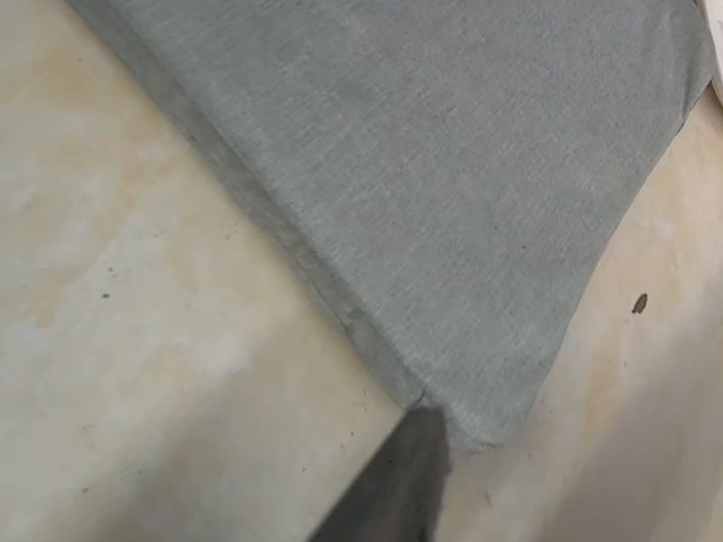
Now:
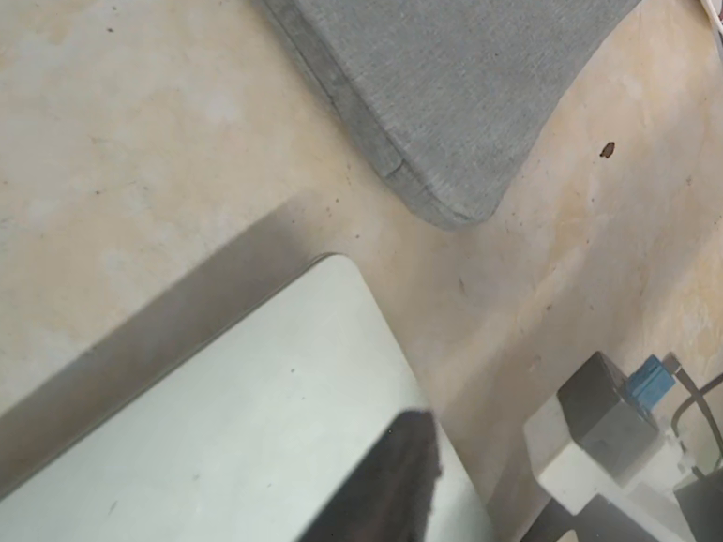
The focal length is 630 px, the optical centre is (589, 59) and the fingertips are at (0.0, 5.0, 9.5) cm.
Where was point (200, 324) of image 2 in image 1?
out of view
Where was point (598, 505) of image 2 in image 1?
out of view
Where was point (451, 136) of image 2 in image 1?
[476, 354]
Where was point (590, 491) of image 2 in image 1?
out of view
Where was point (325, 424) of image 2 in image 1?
out of view
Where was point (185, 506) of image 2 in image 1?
out of view
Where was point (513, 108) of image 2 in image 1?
[542, 304]
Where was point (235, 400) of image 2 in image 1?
out of view
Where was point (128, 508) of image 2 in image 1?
out of view
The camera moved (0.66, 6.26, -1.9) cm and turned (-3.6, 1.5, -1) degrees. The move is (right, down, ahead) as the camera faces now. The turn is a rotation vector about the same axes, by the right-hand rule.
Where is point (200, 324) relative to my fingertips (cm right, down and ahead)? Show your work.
Match in image 1: out of view, so can't triangulate
Depth ≈ 22.3 cm
Right of the camera ≈ -13.8 cm
Down from the camera ≈ 8.8 cm
From the fingertips = (right, down, depth) − fingertips = (-13.8, 8.8, 22.3) − (0.0, 5.0, 9.5) = (-13.8, 3.8, 12.8) cm
Would closing now pinch that exact spot? no
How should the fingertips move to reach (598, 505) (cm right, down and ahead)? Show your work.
Match in image 1: out of view, so can't triangulate
Depth ≈ 25.5 cm
Right of the camera ≈ 0.3 cm
Down from the camera ≈ 16.9 cm
From the fingertips = (right, down, depth) − fingertips = (0.3, 16.9, 25.5) − (0.0, 5.0, 9.5) = (0.3, 11.9, 16.0) cm
Would closing now pinch that exact spot? no
